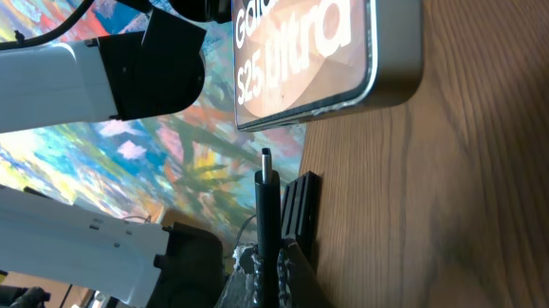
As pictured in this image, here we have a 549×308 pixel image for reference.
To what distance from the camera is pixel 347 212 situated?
1.225 feet

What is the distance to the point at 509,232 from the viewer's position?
219 mm

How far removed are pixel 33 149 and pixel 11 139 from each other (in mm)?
103

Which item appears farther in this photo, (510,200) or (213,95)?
(213,95)

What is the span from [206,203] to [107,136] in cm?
50.4

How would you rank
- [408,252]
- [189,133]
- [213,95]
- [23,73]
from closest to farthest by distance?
1. [23,73]
2. [408,252]
3. [213,95]
4. [189,133]

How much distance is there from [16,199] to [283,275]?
278 mm

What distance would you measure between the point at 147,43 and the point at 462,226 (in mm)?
268

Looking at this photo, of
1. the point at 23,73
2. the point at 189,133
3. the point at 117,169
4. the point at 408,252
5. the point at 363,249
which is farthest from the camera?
the point at 117,169

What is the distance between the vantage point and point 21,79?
186 millimetres

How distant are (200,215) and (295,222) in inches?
46.00

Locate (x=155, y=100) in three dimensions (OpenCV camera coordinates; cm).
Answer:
(-8.0, -3.6, 20.4)

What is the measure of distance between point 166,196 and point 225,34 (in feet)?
3.082

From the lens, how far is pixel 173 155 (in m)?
1.184

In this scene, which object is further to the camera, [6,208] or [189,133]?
[189,133]

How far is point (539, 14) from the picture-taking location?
28.8 centimetres

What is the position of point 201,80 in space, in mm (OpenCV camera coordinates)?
(-51, -52, 213)

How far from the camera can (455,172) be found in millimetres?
278

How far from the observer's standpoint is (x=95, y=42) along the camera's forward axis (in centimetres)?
18.9

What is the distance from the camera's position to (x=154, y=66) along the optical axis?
0.640ft

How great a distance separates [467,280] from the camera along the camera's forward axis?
0.738ft

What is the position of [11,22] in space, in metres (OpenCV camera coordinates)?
(-0.755, -0.379, 0.841)

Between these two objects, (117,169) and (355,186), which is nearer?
(355,186)
